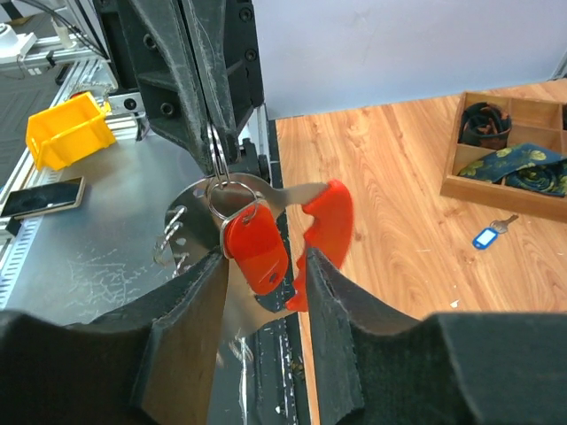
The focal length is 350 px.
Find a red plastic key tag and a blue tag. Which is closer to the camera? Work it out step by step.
Red plastic key tag: at (252, 239), depth ≈ 11.9 cm
Blue tag: at (487, 236), depth ≈ 55.1 cm
Depths: 11.9 < 55.1
Answer: red plastic key tag
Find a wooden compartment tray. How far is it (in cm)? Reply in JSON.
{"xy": [536, 119], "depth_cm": 67.7}
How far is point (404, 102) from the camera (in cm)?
78.9
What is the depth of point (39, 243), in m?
0.648
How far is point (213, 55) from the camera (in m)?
0.118
